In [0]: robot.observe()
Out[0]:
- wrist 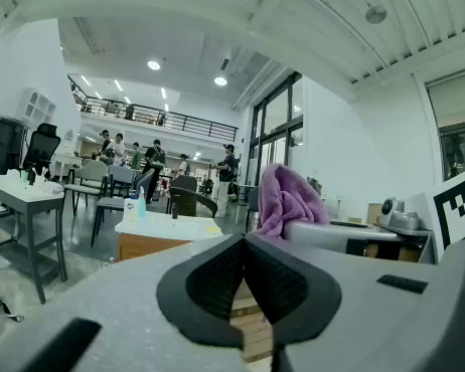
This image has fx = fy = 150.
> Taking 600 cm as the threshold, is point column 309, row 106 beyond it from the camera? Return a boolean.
false
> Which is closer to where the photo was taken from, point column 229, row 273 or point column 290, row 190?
point column 229, row 273
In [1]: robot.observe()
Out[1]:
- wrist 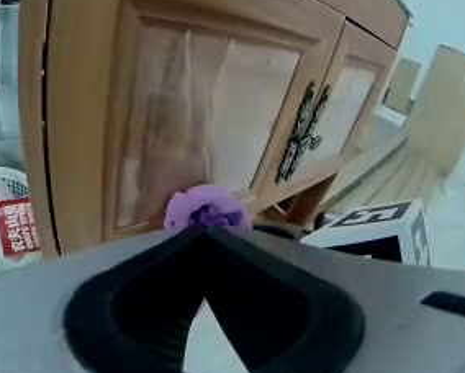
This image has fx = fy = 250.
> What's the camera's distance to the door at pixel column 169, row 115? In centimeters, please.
17 cm
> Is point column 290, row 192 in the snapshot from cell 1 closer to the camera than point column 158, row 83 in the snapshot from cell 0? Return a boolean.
true
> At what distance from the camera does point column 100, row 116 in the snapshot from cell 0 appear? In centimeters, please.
468 cm
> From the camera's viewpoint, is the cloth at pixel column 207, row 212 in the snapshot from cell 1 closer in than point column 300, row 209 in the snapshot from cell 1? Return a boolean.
true
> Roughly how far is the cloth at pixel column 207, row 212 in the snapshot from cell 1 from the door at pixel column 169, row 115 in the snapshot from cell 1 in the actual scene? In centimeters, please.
10 cm
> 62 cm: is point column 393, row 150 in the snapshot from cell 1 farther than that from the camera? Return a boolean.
true
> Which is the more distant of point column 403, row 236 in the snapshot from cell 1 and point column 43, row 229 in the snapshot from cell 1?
point column 43, row 229 in the snapshot from cell 1
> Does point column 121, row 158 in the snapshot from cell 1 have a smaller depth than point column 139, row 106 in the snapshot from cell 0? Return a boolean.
true
